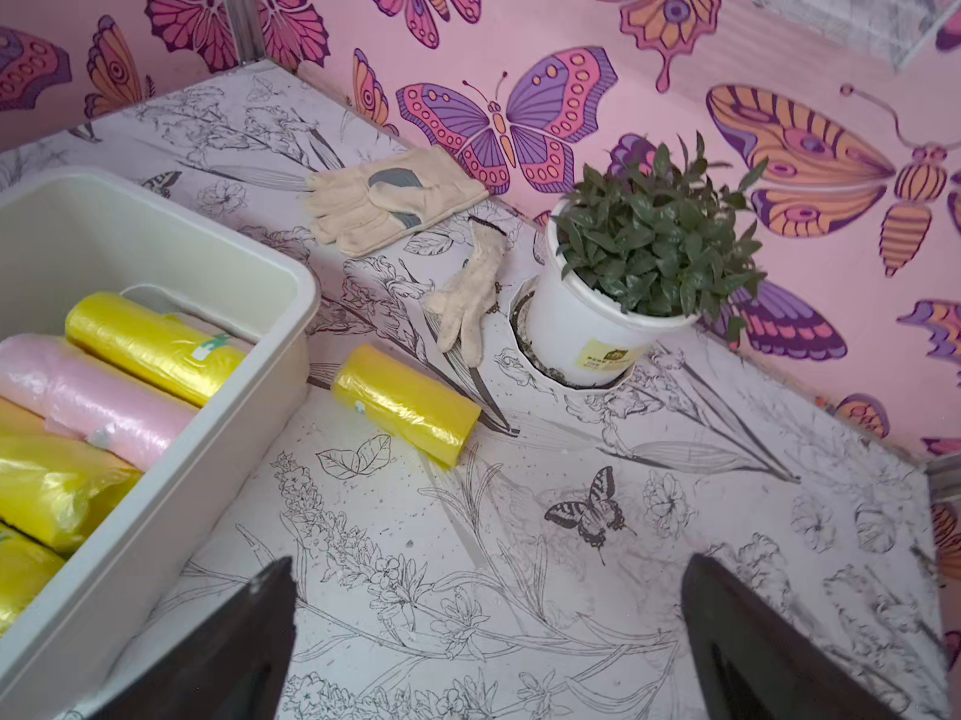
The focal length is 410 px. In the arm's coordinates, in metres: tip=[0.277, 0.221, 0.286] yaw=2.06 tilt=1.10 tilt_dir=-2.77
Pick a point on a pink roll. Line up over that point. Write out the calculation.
Pink roll: pixel (95, 403)
Going straight down, the gripper lands at: (415, 640)
Error right in the image ≈ -0.231 m
Error up in the image ≈ 0.116 m
Image right, in the arm's axes = (cos(yaw), sin(yaw)) = (cos(2.06), sin(2.06)) = (-0.470, 0.883)
Image up, in the arm's axes = (-sin(yaw), cos(yaw)) = (-0.883, -0.470)
Move = error right × image right + error up × image up = -0.231 × (-0.470, 0.883) + 0.116 × (-0.883, -0.470) = (0.006, -0.258) m
Goal = tip + move = (0.277, 0.221) + (0.006, -0.258) = (0.283, -0.037) m
Length of the move = √(0.006² + (-0.258)²) = 0.258 m
Lined up to begin with (within 0.02 m)? 0.258 ≥ 0.02, so no
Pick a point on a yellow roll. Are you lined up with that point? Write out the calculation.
Yellow roll: pixel (411, 406)
Going straight down, the gripper lands at: (415, 640)
Error right in the image ≈ -0.025 m
Error up in the image ≈ 0.159 m
Image right, in the arm's axes = (cos(yaw), sin(yaw)) = (cos(2.06), sin(2.06)) = (-0.470, 0.883)
Image up, in the arm's axes = (-sin(yaw), cos(yaw)) = (-0.883, -0.470)
Move = error right × image right + error up × image up = -0.025 × (-0.470, 0.883) + 0.159 × (-0.883, -0.470) = (-0.129, -0.097) m
Goal = tip + move = (0.277, 0.221) + (-0.129, -0.097) = (0.148, 0.124) m
Length of the move = √((-0.129)² + (-0.097)²) = 0.161 m
Lined up (within 0.02 m)? 0.161 ≥ 0.02, so no
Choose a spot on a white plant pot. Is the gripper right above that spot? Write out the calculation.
White plant pot: pixel (587, 338)
Going straight down, the gripper lands at: (415, 640)
Error right in the image ≈ 0.133 m
Error up in the image ≈ 0.227 m
Image right, in the arm's axes = (cos(yaw), sin(yaw)) = (cos(2.06), sin(2.06)) = (-0.470, 0.883)
Image up, in the arm's axes = (-sin(yaw), cos(yaw)) = (-0.883, -0.470)
Move = error right × image right + error up × image up = 0.133 × (-0.470, 0.883) + 0.227 × (-0.883, -0.470) = (-0.263, 0.011) m
Goal = tip + move = (0.277, 0.221) + (-0.263, 0.011) = (0.014, 0.232) m
Length of the move = √((-0.263)² + 0.011²) = 0.263 m
Lined up (within 0.02 m)? 0.263 ≥ 0.02, so no
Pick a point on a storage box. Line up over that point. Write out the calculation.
Storage box: pixel (75, 233)
Going straight down, the gripper lands at: (415, 640)
Error right in the image ≈ -0.284 m
Error up in the image ≈ 0.226 m
Image right, in the arm's axes = (cos(yaw), sin(yaw)) = (cos(2.06), sin(2.06)) = (-0.470, 0.883)
Image up, in the arm's axes = (-sin(yaw), cos(yaw)) = (-0.883, -0.470)
Move = error right × image right + error up × image up = -0.284 × (-0.470, 0.883) + 0.226 × (-0.883, -0.470) = (-0.066, -0.357) m
Goal = tip + move = (0.277, 0.221) + (-0.066, -0.357) = (0.211, -0.136) m
Length of the move = √((-0.066)² + (-0.357)²) = 0.363 m
Lined up to begin with (within 0.02 m)? 0.363 ≥ 0.02, so no
